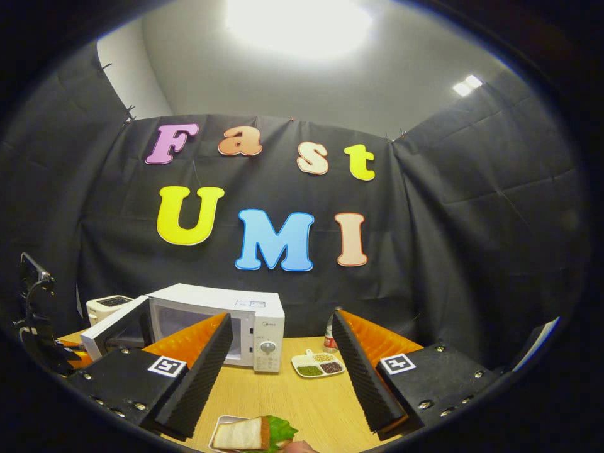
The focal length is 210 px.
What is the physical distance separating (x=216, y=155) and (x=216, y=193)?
0.251 m

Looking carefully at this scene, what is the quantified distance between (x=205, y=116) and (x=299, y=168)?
731 millimetres

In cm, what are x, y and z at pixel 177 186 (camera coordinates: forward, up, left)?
(82.9, 22.7, 60.2)

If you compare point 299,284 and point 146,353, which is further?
point 299,284

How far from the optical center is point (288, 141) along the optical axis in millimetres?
1042

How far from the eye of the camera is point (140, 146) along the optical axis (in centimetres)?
81.1

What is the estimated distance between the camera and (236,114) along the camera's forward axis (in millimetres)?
1036

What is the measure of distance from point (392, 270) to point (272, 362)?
2.515 feet

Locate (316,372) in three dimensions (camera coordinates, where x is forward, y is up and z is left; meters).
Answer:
(0.454, -0.491, -0.058)

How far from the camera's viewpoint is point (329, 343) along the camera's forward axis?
619 mm

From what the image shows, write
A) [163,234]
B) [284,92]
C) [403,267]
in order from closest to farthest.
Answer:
[163,234]
[403,267]
[284,92]

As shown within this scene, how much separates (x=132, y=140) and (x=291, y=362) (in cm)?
153.6

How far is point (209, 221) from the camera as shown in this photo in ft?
2.719

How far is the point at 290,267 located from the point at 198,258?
412 millimetres

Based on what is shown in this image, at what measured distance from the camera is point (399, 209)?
1.025 meters

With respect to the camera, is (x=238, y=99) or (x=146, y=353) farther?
(x=238, y=99)

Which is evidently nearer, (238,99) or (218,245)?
(218,245)

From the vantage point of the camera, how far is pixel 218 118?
99.2cm

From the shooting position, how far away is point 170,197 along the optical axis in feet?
2.659

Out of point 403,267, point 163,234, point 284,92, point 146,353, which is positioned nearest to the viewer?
point 146,353

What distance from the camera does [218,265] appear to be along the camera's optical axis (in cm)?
80.3

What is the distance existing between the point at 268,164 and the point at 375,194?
60.8cm

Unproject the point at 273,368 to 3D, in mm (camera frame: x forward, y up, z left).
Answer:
(436, -457, 67)
